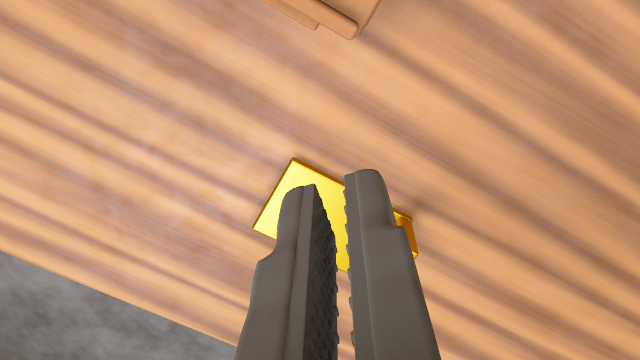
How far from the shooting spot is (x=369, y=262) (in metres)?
0.09

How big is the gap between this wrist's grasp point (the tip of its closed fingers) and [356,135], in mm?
229

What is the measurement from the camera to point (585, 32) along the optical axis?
31.8 centimetres

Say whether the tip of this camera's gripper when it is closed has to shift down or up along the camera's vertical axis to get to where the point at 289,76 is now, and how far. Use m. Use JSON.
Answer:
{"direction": "up", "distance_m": 0.085}

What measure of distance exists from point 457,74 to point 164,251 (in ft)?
1.10

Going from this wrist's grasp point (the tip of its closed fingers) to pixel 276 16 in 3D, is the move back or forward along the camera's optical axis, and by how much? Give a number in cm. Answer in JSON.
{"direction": "forward", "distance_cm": 18.0}

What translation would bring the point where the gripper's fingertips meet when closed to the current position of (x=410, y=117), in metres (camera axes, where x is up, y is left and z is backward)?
(0.053, -0.070, -0.213)

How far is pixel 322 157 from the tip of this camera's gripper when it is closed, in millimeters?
238

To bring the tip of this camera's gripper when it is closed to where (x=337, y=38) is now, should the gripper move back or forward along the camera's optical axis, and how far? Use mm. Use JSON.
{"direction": "forward", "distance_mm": 185}

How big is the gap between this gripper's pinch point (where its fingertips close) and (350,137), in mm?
230

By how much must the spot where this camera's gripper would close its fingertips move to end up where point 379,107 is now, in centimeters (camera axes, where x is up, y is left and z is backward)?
(6.1, -4.3, -21.1)

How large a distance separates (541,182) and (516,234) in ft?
0.19

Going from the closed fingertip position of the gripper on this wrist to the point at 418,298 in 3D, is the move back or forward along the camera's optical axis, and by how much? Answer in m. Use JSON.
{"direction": "back", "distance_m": 0.072}

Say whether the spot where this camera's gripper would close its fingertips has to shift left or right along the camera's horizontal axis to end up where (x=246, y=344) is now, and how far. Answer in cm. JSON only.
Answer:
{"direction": "left", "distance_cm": 2.0}

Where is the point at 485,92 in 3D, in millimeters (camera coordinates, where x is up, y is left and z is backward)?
(71, -134, -345)

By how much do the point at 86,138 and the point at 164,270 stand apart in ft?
0.53

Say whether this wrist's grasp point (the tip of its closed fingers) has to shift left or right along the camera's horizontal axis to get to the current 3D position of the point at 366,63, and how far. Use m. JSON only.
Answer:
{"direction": "right", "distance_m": 0.031}

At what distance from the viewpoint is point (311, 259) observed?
0.316 feet

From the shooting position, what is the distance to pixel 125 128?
381mm

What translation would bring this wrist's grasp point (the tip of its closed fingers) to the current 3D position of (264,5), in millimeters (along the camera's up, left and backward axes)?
(133, 48, -177)
